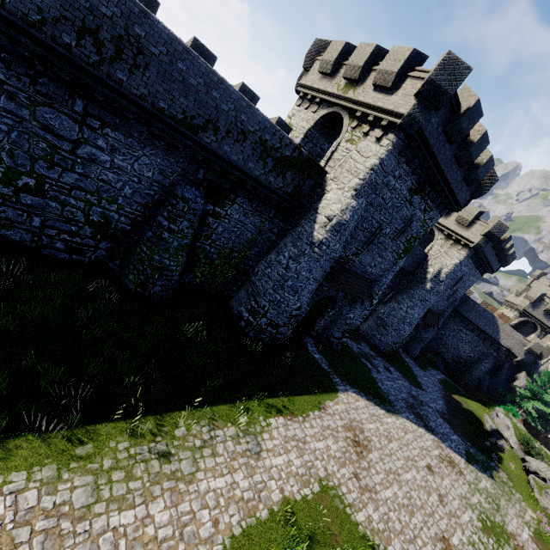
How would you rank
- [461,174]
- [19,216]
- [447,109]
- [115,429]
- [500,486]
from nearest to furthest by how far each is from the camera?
[115,429] → [19,216] → [447,109] → [461,174] → [500,486]

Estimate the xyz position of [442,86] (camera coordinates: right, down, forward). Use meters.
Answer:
(7.39, -8.34, 12.16)

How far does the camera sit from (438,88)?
40.1 feet

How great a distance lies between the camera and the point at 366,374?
22906 mm

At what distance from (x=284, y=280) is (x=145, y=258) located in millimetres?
7324

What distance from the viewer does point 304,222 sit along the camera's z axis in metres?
16.1

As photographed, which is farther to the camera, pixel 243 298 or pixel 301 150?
pixel 243 298

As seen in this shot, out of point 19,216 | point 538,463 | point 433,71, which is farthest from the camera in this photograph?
point 538,463

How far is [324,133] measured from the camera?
61.7 ft

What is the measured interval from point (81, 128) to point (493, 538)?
2744 cm

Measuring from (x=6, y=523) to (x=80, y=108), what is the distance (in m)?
11.9

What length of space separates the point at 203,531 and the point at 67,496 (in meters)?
3.51

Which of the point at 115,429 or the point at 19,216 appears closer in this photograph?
the point at 115,429

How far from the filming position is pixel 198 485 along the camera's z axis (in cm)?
820

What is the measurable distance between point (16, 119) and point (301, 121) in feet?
50.2

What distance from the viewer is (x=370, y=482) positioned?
12.5 m

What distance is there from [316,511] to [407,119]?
55.1 ft

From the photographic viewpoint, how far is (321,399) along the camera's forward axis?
15.6 m

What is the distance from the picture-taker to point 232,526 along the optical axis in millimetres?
7855

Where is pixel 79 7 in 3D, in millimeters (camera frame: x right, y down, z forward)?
(-5760, -7886, 8102)

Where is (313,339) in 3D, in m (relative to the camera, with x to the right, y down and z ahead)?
(3.01, 5.11, 21.64)

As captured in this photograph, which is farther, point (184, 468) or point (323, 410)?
point (323, 410)

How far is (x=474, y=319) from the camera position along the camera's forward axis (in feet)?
131
